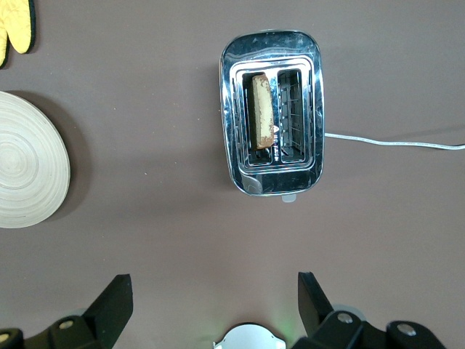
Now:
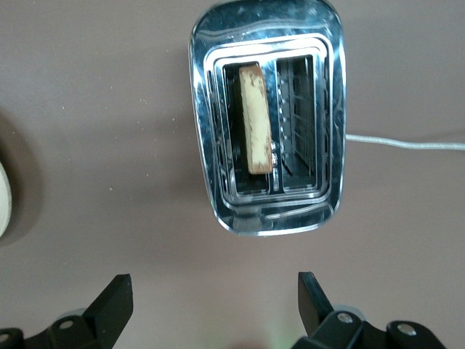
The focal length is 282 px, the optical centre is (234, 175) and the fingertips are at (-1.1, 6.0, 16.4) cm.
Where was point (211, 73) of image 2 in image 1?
[234, 79]
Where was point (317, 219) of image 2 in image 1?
[306, 184]
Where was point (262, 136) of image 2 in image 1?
[268, 118]
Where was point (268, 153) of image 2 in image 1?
[271, 130]
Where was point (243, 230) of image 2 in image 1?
[252, 193]
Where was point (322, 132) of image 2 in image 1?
[308, 121]
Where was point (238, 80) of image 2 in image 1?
[251, 85]
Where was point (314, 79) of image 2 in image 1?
[302, 85]
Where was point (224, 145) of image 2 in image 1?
[241, 129]
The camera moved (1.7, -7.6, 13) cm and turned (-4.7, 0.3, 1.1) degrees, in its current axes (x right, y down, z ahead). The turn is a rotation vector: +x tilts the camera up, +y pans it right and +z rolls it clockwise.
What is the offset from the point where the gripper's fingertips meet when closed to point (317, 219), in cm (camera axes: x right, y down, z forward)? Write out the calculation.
Same point in image 1: (306, 184)
Lens distortion: small
With the camera's turn undone = (306, 184) rotated by (4.7, -0.3, -1.1) degrees = (304, 159)
Parallax in y = 159 − 219 = -60 px
Pixels from centre = 159 − 175 = -16 px
Depth = (focal length × move down − pixels from centre × move ahead) ÷ parallax = (282 × (-7.6) − (-16) × 13) ÷ (-60) = (-2143.2 − (-208)) ÷ (-60) = -1935.2 ÷ (-60) = 32.3 cm
Right of the camera = (x − centre x) × depth ÷ focal length = (317 − 234) × 32.3 ÷ 282 = 9.5 cm
Down from the camera = (y − centre y) × depth ÷ focal length = (219 − 175) × 32.3 ÷ 282 = 5.0 cm
Offset = (right, down, depth) − fingertips = (9.5, 5.0, 32.3) − (-1.1, 6.0, 16.4) = (10.6, -1.0, 15.9) cm
Between the fingers? no
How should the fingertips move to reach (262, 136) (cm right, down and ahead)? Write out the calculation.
Same point in image 1: (268, 118)
Lens distortion: small
With the camera's turn undone = (268, 118) rotated by (4.7, -0.3, -1.1) degrees = (266, 93)
Parallax in y = 93 − 136 = -43 px
Pixels from centre = 93 − 175 = -82 px
Depth = (focal length × move down − pixels from centre × move ahead) ÷ parallax = (282 × (-7.6) − (-82) × 13) ÷ (-43) = (-2143.2 − (-1066)) ÷ (-43) = -1077.2 ÷ (-43) = 25.1 cm
Right of the camera = (x − centre x) × depth ÷ focal length = (262 − 234) × 25.1 ÷ 282 = 2.5 cm
Down from the camera = (y − centre y) × depth ÷ focal length = (136 − 175) × 25.1 ÷ 282 = -3.5 cm
Offset = (right, down, depth) − fingertips = (2.5, -3.5, 25.1) − (-1.1, 6.0, 16.4) = (3.6, -9.5, 8.7) cm
Between the fingers? no
